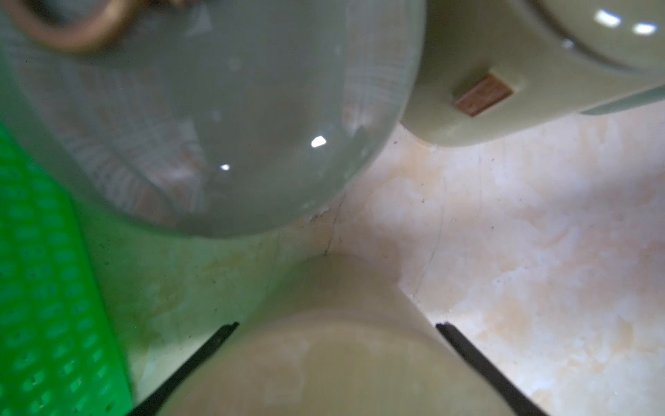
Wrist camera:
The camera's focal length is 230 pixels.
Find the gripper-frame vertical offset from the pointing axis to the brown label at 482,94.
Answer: up: 0.084 metres
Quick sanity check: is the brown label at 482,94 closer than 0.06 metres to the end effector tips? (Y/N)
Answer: N
